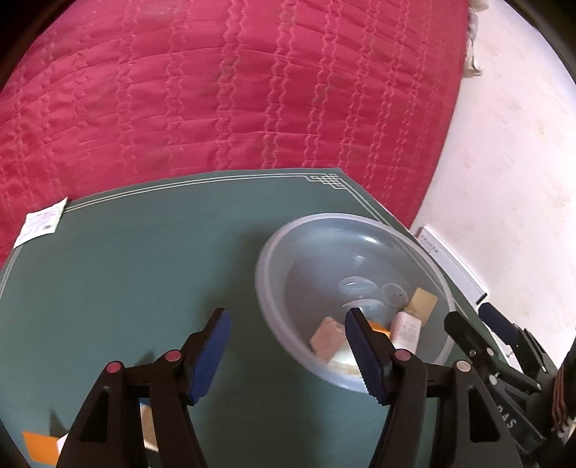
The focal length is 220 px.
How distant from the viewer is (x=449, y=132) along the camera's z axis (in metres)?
0.575

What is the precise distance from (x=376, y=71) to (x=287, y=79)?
231 millimetres

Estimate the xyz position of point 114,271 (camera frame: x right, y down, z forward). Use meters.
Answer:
(-0.208, 0.024, 0.203)

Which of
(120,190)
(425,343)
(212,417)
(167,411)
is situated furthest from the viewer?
(120,190)

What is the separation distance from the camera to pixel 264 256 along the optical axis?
212 mm

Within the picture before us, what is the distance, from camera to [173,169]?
1.229ft

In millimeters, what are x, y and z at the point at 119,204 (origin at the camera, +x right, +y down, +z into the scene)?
(-296, -82, 296)

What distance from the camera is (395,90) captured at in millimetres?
415

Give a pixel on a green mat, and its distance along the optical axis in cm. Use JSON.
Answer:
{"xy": [137, 288], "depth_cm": 19.7}

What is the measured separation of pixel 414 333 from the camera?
0.592ft

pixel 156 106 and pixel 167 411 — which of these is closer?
pixel 167 411

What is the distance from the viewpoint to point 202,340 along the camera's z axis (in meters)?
0.082

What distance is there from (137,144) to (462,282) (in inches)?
42.85

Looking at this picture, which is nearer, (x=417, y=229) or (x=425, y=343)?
(x=425, y=343)

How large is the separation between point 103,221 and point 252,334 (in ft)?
0.978

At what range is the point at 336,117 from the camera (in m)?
0.435

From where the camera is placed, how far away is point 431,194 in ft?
2.445

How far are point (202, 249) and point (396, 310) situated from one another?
0.239m
